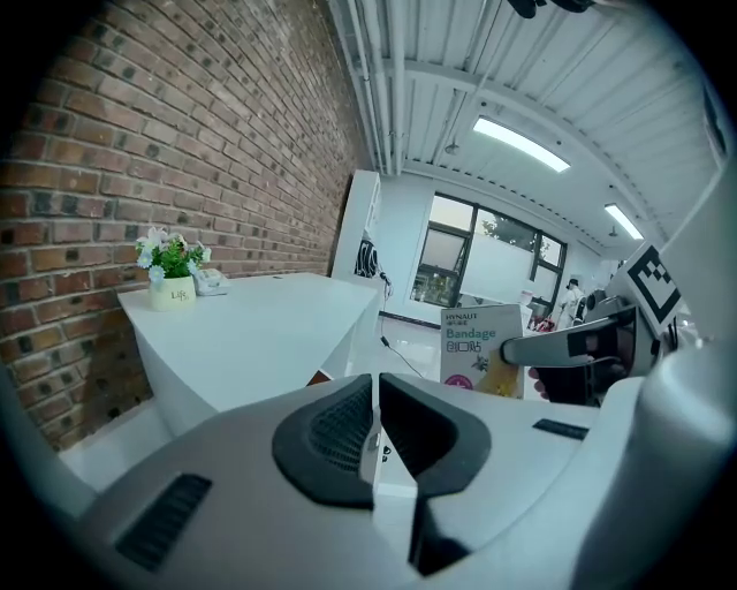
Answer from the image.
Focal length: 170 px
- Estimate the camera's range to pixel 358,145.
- 1.627 m
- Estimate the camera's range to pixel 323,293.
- 0.822 m
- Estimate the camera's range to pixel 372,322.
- 1.851 m
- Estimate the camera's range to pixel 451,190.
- 2.725 m
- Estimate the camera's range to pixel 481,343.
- 0.165 m
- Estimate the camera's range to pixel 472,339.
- 0.171 m
